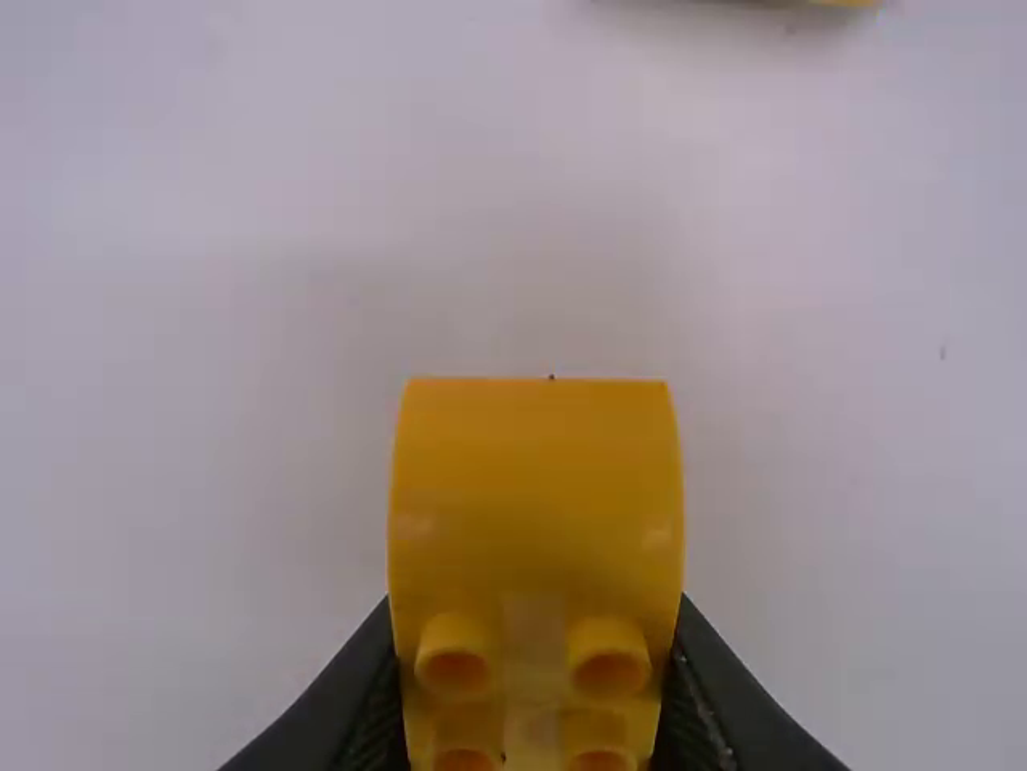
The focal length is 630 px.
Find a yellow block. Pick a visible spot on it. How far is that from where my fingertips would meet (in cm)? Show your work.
Where the fingertips would meet: at (530, 619), depth ≈ 9.5 cm
Yellow block: at (536, 513), depth ≈ 7.0 cm
Forward = object depth − fingertip depth = 7.0 − 9.5 = -2.5 cm
Right of the fingertips ≈ 0.1 cm
Down from the fingertips ≈ -2.1 cm
Total distance = √(forward² + right² + down²) = √((-2.5)² + 0.1² + (-2.1)²) = 3.3 cm
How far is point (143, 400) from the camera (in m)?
0.134
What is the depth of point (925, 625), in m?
0.121
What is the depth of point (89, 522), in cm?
14.2
